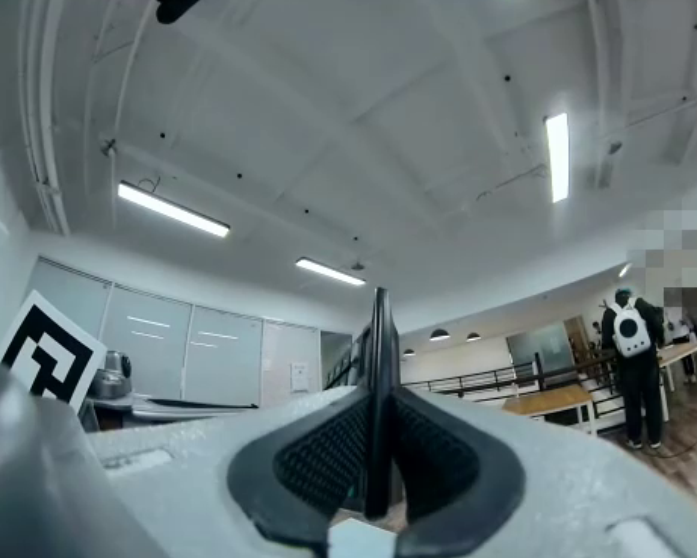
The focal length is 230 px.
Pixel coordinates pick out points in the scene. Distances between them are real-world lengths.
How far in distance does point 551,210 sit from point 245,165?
459.3cm

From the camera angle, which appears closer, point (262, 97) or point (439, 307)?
point (262, 97)

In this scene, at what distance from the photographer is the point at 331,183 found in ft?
9.56

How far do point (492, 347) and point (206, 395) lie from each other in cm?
772.4

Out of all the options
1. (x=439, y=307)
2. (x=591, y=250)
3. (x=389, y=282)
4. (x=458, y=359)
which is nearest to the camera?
(x=591, y=250)

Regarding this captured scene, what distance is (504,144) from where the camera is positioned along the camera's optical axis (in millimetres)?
2109

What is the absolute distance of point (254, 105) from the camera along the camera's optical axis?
1.92m

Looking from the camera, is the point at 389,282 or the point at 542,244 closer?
the point at 542,244

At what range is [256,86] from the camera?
1.75 meters

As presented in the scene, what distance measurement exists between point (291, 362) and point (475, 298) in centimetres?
325.4

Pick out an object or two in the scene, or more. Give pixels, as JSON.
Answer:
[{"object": "calculator", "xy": [381, 330]}]

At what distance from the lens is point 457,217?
3.44m

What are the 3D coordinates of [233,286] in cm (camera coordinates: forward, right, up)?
(340.6, -178.1, -12.1)

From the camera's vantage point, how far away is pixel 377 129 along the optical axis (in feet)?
7.18

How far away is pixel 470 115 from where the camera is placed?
1890 mm

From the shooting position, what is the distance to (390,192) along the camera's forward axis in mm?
3039

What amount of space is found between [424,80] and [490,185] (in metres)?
1.82

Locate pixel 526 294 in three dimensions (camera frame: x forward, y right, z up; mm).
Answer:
(2844, 2718, -252)
